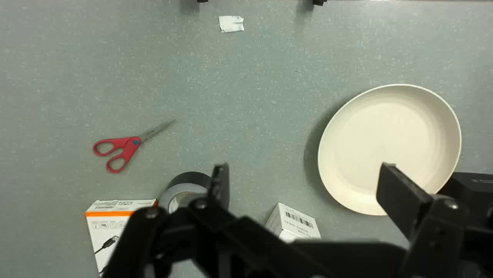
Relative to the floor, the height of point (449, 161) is 3 centimetres.
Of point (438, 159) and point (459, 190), point (438, 159) is lower.
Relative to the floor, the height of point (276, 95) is 0 centimetres.
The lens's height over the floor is 51 centimetres.
